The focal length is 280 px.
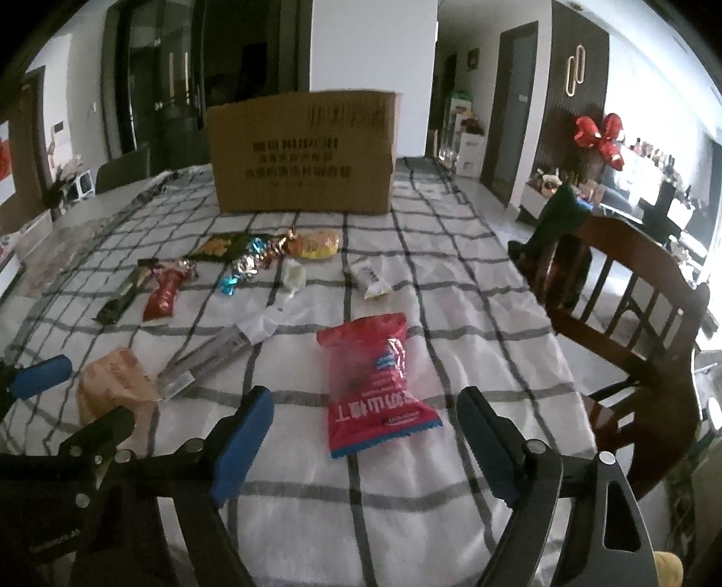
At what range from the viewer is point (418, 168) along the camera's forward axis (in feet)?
1.67

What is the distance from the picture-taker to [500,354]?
0.577ft

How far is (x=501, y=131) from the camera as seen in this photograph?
2.51 metres

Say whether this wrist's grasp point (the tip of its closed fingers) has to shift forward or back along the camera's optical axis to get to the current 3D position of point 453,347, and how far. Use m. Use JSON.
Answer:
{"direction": "forward", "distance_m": 0.050}

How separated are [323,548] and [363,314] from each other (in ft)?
0.50

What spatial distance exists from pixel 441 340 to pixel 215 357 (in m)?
0.15

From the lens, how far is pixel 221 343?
0.15 metres

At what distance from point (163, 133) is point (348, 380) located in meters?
2.04

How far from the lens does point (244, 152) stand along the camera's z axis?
0.27 metres

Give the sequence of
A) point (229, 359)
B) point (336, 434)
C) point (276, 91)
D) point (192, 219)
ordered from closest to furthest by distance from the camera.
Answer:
1. point (336, 434)
2. point (229, 359)
3. point (192, 219)
4. point (276, 91)

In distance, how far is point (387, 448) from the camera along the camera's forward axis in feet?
0.43

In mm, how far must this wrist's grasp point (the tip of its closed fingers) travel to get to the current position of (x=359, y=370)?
16

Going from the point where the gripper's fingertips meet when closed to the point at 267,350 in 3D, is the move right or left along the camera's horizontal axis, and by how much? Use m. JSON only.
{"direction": "left", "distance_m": 0.064}

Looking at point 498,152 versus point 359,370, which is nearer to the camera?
point 359,370

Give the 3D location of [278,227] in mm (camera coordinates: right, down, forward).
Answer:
(-100, -96, 298)

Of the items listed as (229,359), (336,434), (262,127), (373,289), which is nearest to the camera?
(336,434)

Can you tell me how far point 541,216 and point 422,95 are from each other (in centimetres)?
113.6

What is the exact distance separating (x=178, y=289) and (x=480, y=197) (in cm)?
294.1

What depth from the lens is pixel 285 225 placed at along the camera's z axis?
0.30m

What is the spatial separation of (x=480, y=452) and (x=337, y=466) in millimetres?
73

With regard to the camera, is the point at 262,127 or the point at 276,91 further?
the point at 276,91

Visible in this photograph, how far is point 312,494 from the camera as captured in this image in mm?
110

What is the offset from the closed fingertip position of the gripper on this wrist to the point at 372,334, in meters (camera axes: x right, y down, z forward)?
(0.003, -0.023, 0.028)

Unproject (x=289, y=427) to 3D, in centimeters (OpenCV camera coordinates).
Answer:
(-4.0, 6.2, 13.6)

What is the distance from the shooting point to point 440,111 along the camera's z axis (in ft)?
9.96

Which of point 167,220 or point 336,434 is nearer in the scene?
point 336,434

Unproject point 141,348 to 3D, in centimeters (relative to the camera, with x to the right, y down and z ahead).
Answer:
(-17.4, 2.9, 16.3)
